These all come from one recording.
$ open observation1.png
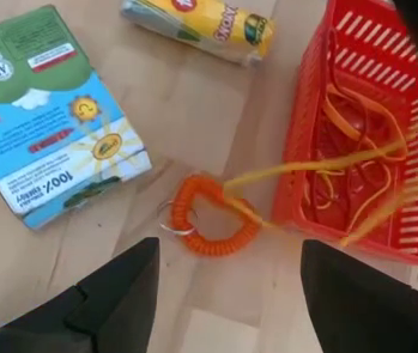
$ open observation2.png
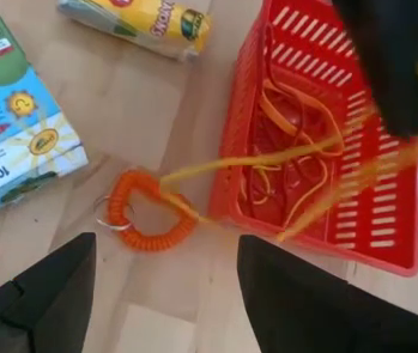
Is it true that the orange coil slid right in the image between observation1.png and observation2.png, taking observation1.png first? no
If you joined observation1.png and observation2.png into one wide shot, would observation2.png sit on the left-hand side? no
